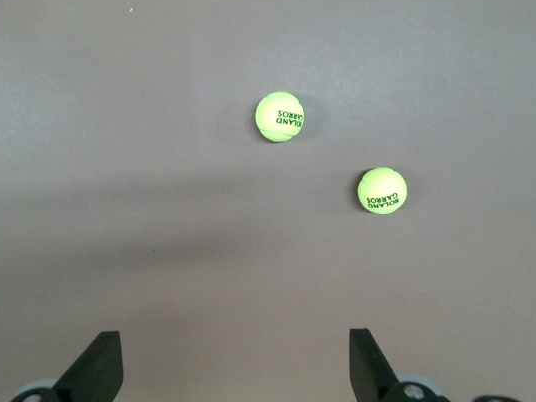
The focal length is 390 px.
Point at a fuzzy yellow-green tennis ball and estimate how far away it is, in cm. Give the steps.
Position in the image: (280, 111)
Edge pixels: (279, 92), (279, 141)
Apparent size = 141 − 92 = 49 px
True size ≈ 6.6 cm
Depth = focal length × true size ÷ apparent size = 390 × 6.6 ÷ 49 = 52.5 cm
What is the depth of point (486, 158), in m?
0.586
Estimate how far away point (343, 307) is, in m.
0.635
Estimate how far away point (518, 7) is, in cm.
54.4
